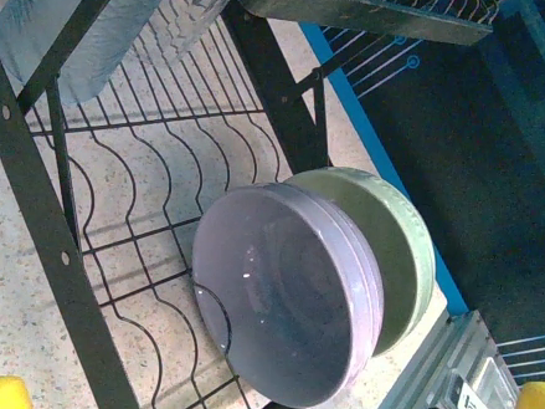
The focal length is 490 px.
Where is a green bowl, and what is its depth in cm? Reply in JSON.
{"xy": [400, 243], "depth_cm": 33.0}
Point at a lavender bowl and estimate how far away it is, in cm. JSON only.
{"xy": [283, 294], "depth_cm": 37.8}
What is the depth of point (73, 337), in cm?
29.3
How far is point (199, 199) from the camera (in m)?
0.438
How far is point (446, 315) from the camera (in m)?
0.688
